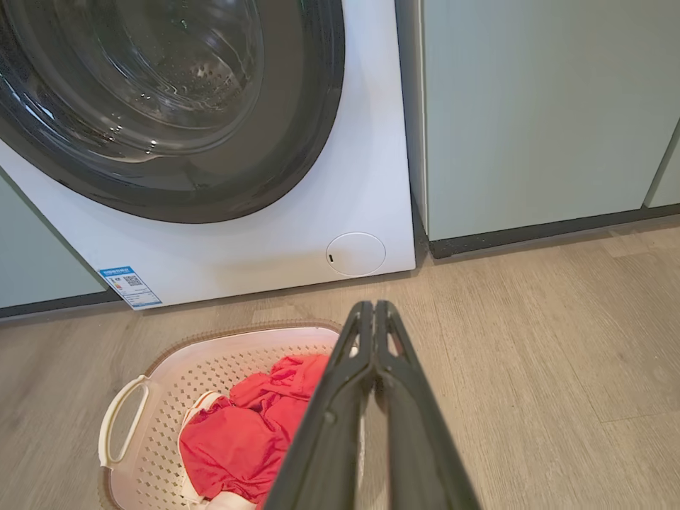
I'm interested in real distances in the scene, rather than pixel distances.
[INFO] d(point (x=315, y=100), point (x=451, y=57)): 193mm
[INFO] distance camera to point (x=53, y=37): 446mm
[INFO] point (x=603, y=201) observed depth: 612mm
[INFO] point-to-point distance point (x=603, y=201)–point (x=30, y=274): 1115mm
